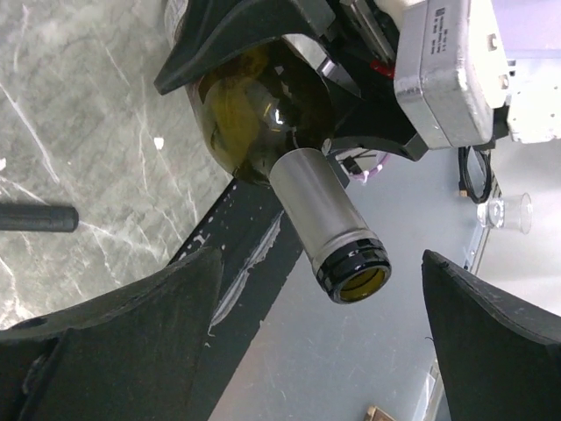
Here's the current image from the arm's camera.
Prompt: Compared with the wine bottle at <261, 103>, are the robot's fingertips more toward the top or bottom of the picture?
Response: bottom

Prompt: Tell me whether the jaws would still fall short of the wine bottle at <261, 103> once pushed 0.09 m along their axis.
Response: no

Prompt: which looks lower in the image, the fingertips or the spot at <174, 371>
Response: the spot at <174, 371>

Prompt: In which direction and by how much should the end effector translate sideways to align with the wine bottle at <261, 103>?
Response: left: 0.030 m

